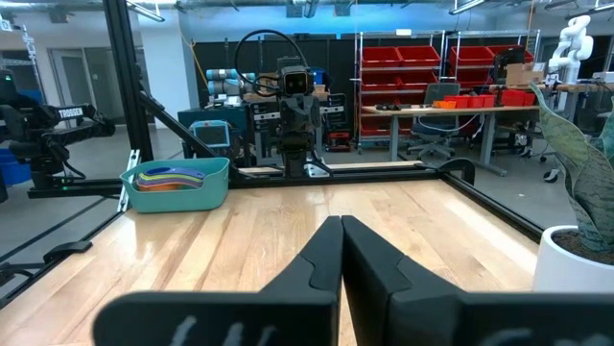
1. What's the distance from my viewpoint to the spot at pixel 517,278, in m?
Approx. 0.379 m
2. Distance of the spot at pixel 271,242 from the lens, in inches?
Approx. 19.0 in
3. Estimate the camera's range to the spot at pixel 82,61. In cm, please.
Approx. 433.9 cm
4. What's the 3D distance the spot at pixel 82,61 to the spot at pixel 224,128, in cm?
Approx. 334.4 cm
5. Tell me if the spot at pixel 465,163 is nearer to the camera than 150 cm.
Yes
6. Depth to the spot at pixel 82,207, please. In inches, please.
Approx. 111.2 in
